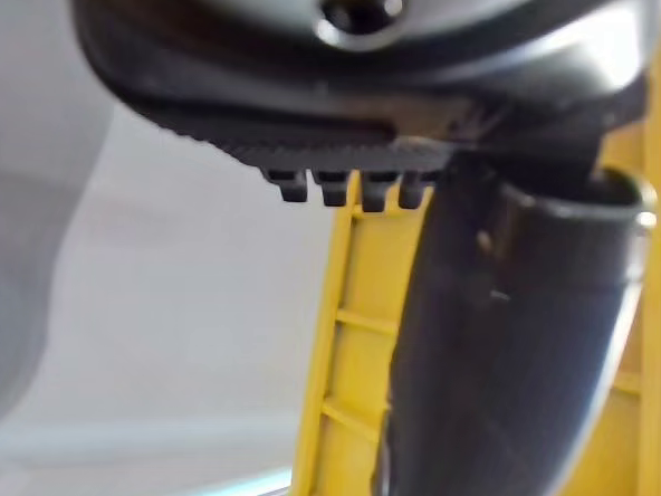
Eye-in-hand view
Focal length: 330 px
Looking at pixel (381,454) and pixel (264,53), the camera sits closer to pixel (264,53).
From the viewpoint of this photo, pixel (599,55) is 44 mm away.
In the comparison between pixel (644,242) and pixel (235,155), the closer to the camera is pixel (644,242).
Pixel (484,402) lies at roughly 50 mm from the camera.
The vector from pixel (157,96) to pixel (484,402) has a length of 71 mm.
The estimated depth of pixel (157,96) from the camera is 56 mm.
The segment joining pixel (264,53) and pixel (235,155) has a length of 31 mm.
